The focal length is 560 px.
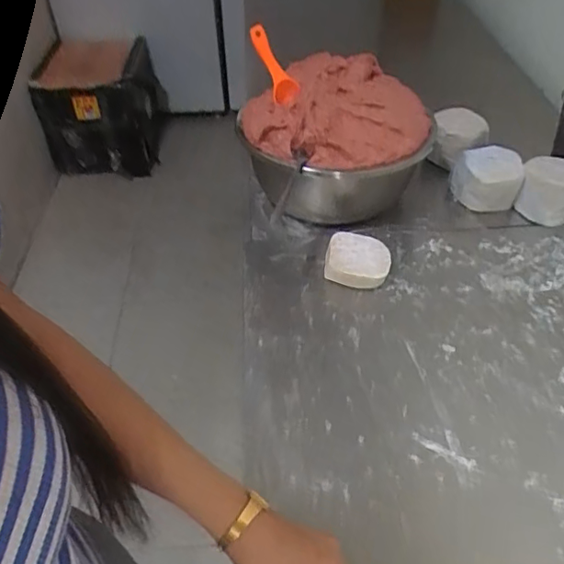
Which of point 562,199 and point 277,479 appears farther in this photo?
point 562,199

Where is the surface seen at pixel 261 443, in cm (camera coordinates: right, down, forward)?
(-2.2, 17.0, 59.7)

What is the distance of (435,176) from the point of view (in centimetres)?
96.5

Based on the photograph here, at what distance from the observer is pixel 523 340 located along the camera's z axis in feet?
2.272

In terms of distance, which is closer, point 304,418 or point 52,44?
point 304,418

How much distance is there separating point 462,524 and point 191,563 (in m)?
0.875

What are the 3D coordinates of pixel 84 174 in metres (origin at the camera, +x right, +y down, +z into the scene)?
(-0.858, -0.470, 2.458)

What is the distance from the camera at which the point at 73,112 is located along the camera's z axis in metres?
2.302

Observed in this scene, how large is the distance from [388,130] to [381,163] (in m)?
0.054

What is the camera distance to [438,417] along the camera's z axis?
615 millimetres

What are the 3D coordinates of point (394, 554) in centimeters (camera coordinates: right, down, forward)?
(10.2, 24.6, 51.0)

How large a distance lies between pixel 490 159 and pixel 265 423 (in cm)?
54.6

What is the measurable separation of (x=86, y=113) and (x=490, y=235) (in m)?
1.963

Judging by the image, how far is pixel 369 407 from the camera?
0.625 metres

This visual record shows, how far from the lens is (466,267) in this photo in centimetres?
79.6

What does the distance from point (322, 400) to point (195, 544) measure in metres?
0.810

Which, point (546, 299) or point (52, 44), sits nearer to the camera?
point (546, 299)

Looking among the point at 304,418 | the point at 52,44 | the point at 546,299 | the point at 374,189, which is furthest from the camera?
the point at 52,44

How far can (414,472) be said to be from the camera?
1.861ft

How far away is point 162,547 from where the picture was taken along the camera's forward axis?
1.253 metres

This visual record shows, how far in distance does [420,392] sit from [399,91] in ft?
1.539

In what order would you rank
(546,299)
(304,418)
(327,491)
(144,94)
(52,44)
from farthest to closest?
(144,94) > (52,44) > (546,299) > (304,418) > (327,491)

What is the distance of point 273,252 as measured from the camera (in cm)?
83.0
